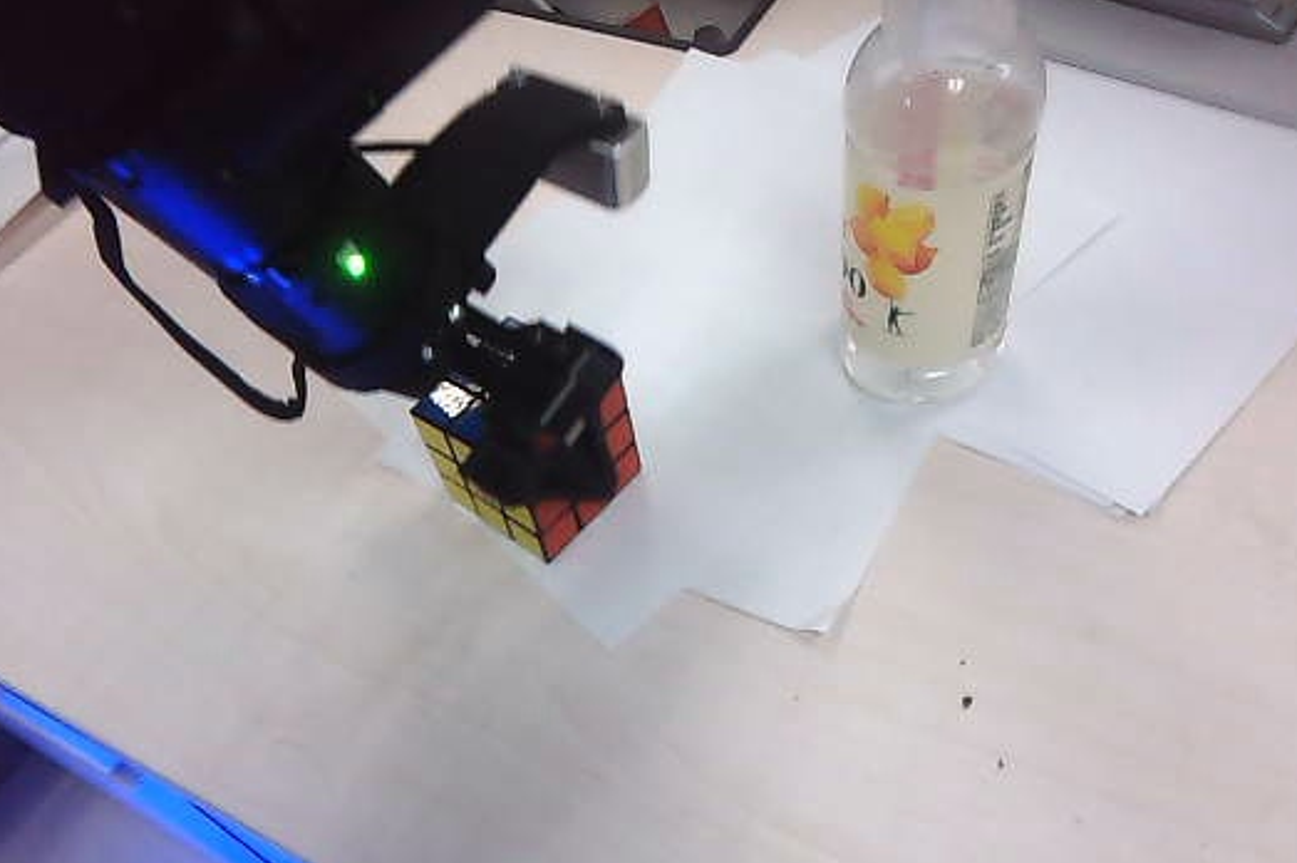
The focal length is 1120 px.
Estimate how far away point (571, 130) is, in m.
0.35
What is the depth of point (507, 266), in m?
0.54
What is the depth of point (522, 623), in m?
0.43
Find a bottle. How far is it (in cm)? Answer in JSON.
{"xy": [936, 177], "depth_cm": 36.6}
